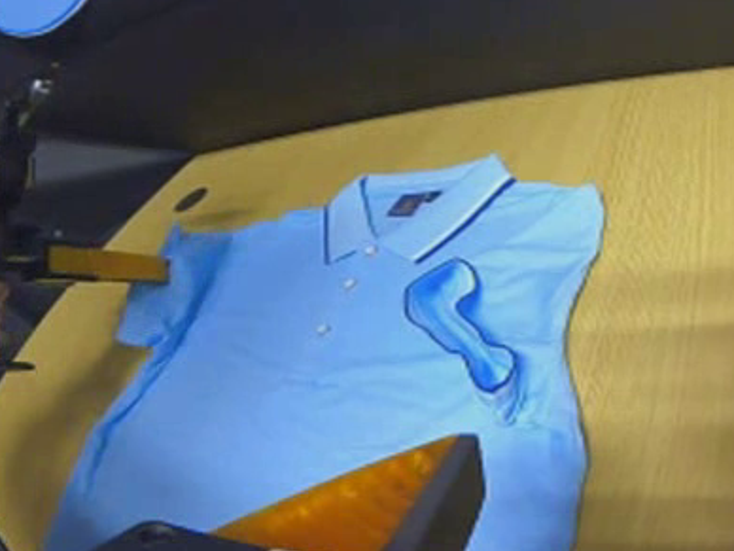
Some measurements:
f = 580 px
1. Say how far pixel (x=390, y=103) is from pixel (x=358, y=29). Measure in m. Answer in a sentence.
Pixel (x=390, y=103) and pixel (x=358, y=29) sit about 0.115m from each other.
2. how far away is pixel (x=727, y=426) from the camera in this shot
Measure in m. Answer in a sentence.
From the viewpoint of this photo, pixel (x=727, y=426) is 0.217m away.
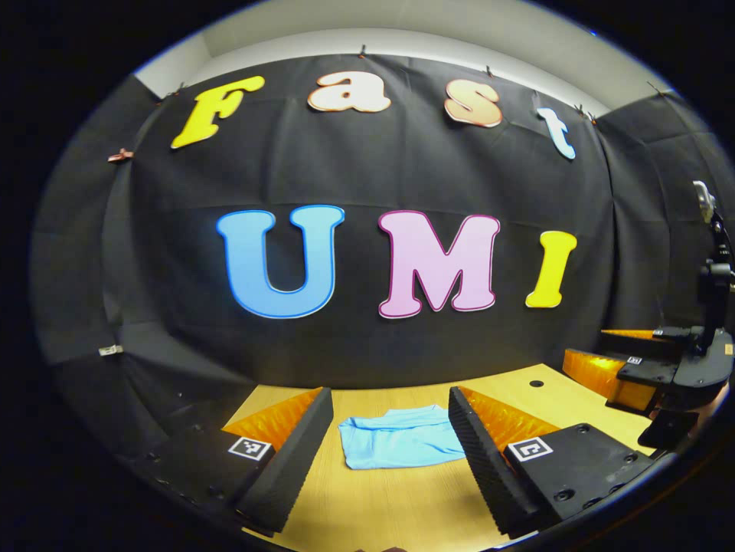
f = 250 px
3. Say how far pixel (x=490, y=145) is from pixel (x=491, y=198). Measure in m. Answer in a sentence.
Pixel (x=490, y=145) and pixel (x=491, y=198) sit about 0.205m from each other.
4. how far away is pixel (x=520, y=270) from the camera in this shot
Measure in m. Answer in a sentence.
From the viewpoint of this photo, pixel (x=520, y=270) is 0.660m away.
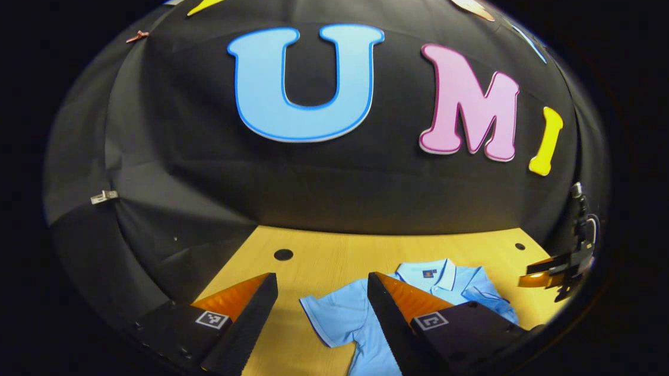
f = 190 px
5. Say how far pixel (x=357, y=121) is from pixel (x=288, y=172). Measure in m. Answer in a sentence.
Pixel (x=357, y=121) and pixel (x=288, y=172) sit about 0.203m from each other.
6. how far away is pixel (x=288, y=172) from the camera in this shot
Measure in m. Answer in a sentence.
From the viewpoint of this photo, pixel (x=288, y=172) is 0.437m away.
